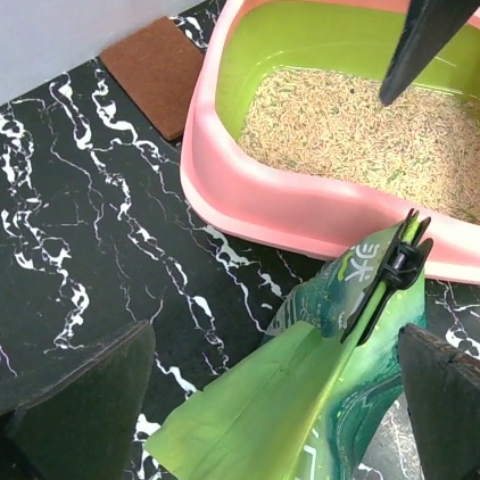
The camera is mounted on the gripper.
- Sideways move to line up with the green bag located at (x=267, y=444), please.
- Left by 0.3 cm.
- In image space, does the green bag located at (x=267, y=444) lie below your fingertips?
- Yes.
